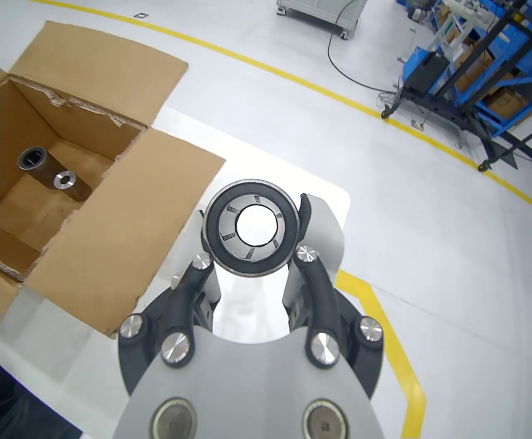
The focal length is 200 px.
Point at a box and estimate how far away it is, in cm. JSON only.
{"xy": [84, 95], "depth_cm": 27.5}
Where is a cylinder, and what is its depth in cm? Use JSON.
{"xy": [38, 162], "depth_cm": 31.8}
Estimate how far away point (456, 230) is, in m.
1.21
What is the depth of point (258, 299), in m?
0.35
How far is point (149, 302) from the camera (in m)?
0.33
